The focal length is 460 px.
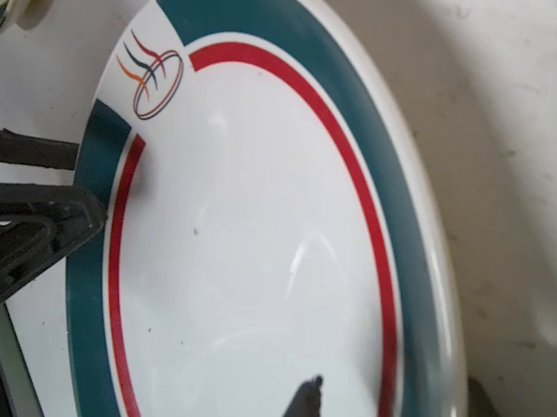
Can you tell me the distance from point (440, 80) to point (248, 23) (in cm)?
5.5

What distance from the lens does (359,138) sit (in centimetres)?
9.6

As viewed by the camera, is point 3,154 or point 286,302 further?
point 3,154

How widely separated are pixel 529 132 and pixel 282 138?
6.3 cm

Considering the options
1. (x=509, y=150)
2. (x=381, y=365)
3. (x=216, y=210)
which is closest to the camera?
(x=509, y=150)

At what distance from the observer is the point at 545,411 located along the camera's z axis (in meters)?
0.083

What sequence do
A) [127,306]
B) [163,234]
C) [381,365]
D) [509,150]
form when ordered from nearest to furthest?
[509,150], [381,365], [163,234], [127,306]

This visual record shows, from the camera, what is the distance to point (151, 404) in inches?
7.36

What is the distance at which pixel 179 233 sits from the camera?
17.1 centimetres

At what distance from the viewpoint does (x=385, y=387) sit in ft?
0.337

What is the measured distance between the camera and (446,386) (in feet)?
0.247

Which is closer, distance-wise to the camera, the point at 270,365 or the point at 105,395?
the point at 270,365

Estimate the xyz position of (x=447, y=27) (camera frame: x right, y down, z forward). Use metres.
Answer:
(0.035, -0.036, 0.090)

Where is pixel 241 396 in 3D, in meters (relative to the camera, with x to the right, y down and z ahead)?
(-0.008, 0.049, 0.146)

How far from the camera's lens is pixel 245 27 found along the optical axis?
12.4cm

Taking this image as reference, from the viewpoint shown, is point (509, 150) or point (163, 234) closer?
point (509, 150)

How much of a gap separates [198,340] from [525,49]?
5.06 inches

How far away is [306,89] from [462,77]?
39 millimetres

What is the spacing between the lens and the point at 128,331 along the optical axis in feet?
0.656

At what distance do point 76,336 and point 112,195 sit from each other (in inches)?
2.22

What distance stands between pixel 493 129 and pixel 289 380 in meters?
0.081

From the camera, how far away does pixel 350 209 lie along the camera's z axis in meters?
0.107

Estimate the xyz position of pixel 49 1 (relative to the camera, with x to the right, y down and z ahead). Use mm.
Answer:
(-132, -117, 302)
